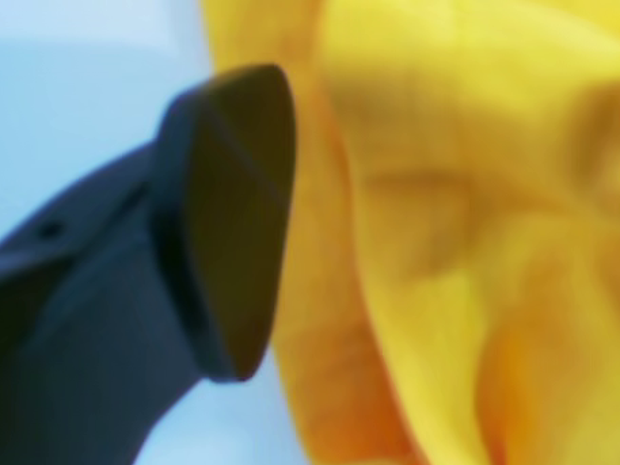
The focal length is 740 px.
Which of the surface at (65,433) and the surface at (255,49) is at the front, depth-wise? -> the surface at (65,433)
Is the surface at (82,171) at less than 10 cm from the camera? Answer yes or no. -> no
distance camera the surface at (376,69)
Give it in cm. -> 11.7 cm
What depth would a depth sensor at the camera report for the surface at (601,420) in cm? -> 12.4 cm
Straight-line distance, the surface at (84,258) to the surface at (376,69) in cm? -> 5.6 cm
At what distance from the camera does the surface at (84,258) appear in cm? -> 8.2 cm
What's the depth to the surface at (152,349) in cm? -> 9.2 cm
